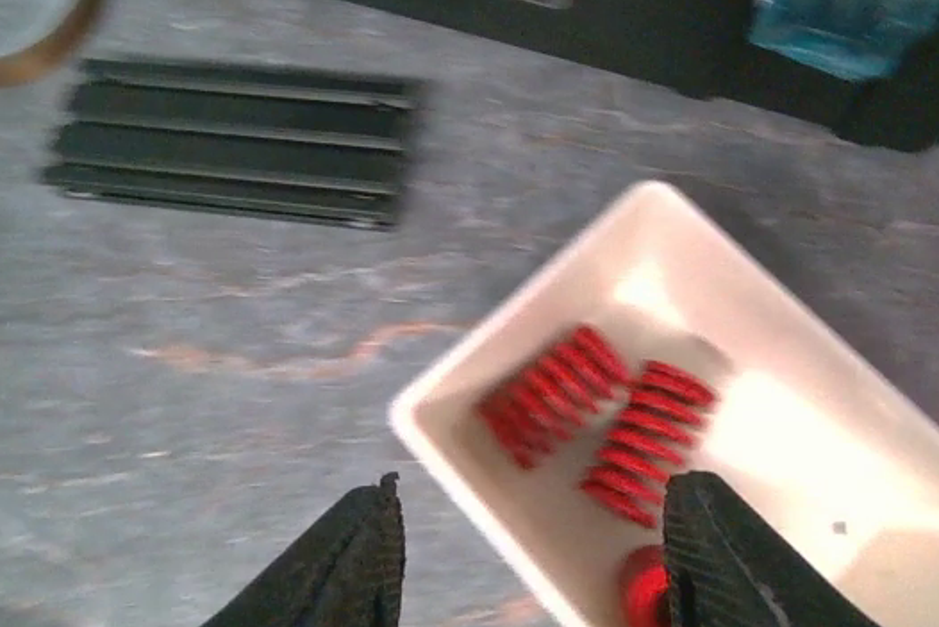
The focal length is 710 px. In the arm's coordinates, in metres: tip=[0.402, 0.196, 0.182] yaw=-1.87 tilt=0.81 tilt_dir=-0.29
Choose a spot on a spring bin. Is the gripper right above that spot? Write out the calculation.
Spring bin: at (836, 467)
Where the gripper would land: (517, 537)
Error right in the picture: about 0.112 m
Error up in the picture: about 0.022 m
Picture right, in the arm's axes = (cos(yaw), sin(yaw)) = (cos(-1.87), sin(-1.87)) = (-0.295, -0.956)
Picture up, in the arm's axes = (-sin(yaw), cos(yaw)) = (0.956, -0.295)
Move = error right * picture right + error up * picture up = 0.112 * (-0.295, -0.956) + 0.022 * (0.956, -0.295) = (-0.012, -0.114) m
Goal = tip + move = (0.402, 0.196) + (-0.012, -0.114) = (0.390, 0.082) m
Length of the move = sqrt((-0.012)^2 + (-0.114)^2) = 0.115 m
Lined up (within 0.02 m)? 0.115 >= 0.02, so no
